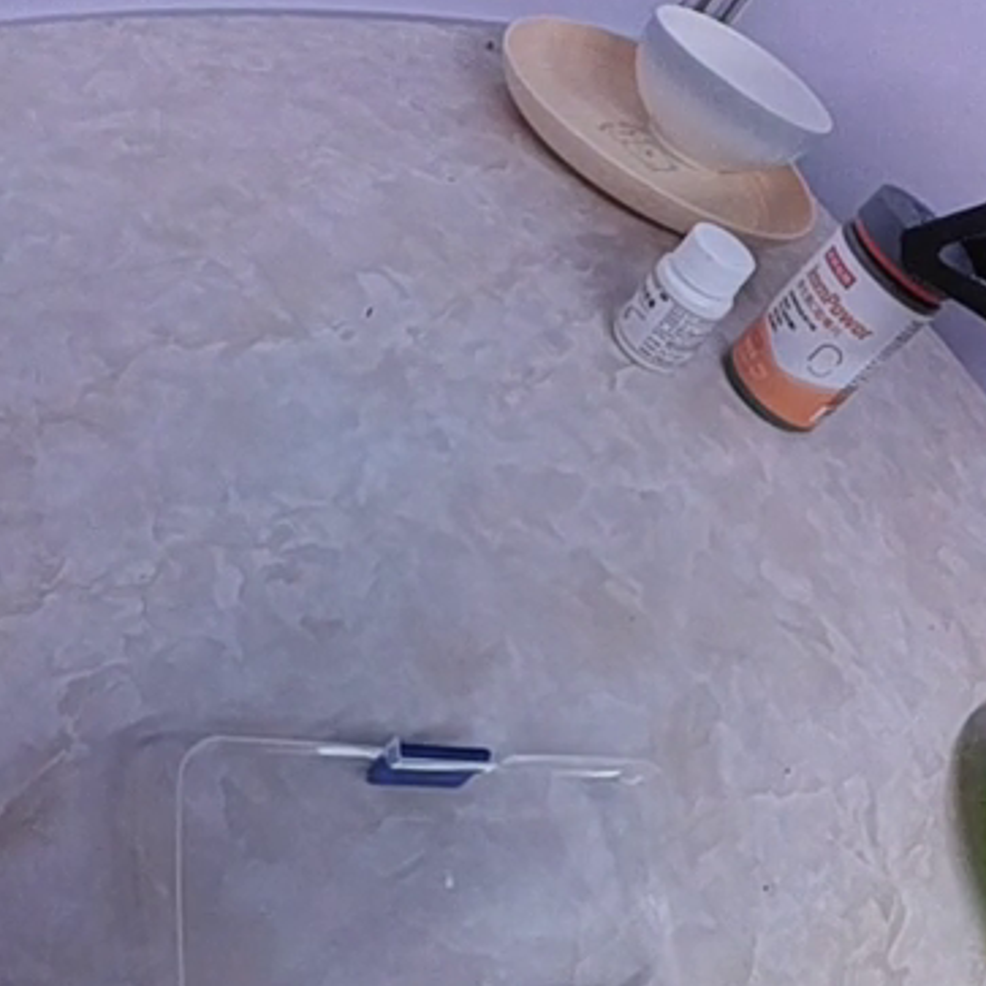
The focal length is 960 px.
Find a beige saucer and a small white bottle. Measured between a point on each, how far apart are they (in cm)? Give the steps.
Beige saucer: pixel (569, 69), depth ≈ 48.1 cm
Small white bottle: pixel (688, 291), depth ≈ 34.6 cm
Offset across the image ≈ 19.4 cm
Depth offset = 48.1 - 34.6 = 13.5 cm
Straight-line distance = √(offset across the image² + depth offset²) = √(19.4² + 13.5²) = 23.6 cm
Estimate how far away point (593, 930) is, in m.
0.242
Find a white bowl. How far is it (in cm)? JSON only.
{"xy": [732, 110], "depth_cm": 43.9}
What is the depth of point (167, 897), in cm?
19.7
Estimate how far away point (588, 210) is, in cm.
42.5
